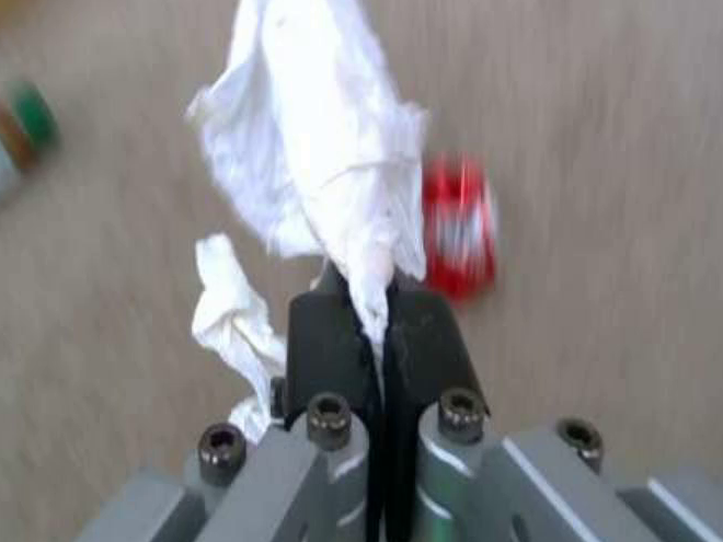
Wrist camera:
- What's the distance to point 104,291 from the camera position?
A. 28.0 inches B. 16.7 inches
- B
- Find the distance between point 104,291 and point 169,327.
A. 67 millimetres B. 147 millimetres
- A
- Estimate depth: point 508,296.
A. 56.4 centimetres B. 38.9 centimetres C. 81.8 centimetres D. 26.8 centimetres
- B
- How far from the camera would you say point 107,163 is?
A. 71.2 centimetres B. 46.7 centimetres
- B
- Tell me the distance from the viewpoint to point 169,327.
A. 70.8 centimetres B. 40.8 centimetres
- B
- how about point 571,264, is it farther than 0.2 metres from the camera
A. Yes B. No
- A
